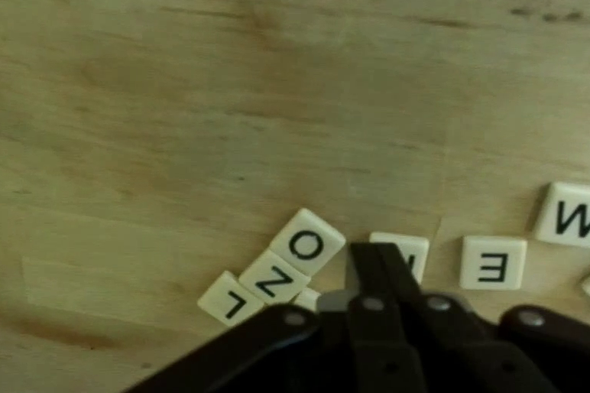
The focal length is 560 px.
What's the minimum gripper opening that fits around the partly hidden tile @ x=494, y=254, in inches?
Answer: 0.7in
